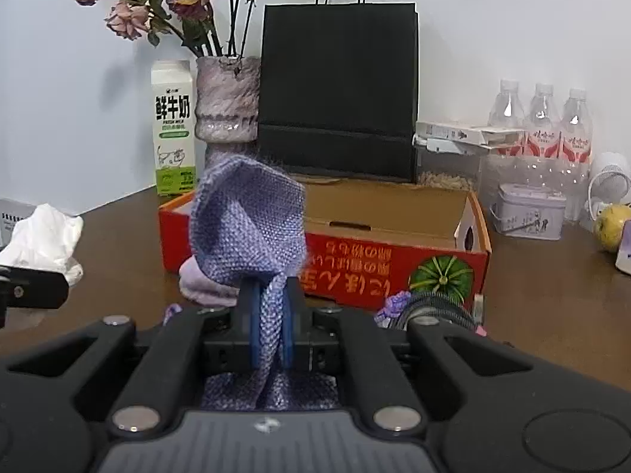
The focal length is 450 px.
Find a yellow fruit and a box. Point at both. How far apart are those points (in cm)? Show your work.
Yellow fruit: at (611, 220), depth ≈ 47.9 cm
Box: at (172, 85), depth ≈ 73.0 cm
Gap across the image ≈ 67.3 cm
Depth gap = 73.0 - 47.9 = 25.1 cm
Total distance = sqrt(gap across the image^2 + depth gap^2) = sqrt(67.3^2 + 25.1^2) = 71.8 cm
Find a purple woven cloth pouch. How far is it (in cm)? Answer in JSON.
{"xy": [249, 209], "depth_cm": 15.4}
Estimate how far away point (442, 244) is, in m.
0.55
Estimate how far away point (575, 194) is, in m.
0.60
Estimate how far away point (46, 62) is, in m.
1.05
